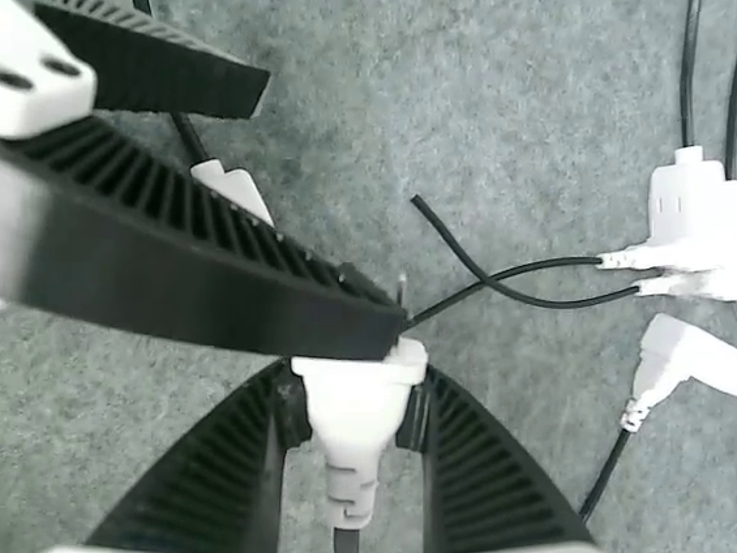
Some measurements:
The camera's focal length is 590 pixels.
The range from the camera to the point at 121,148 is 3.4 inches.
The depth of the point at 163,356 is 9.4 inches.
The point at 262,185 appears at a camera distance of 9.5 inches.
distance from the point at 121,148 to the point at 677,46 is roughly 11.1 inches
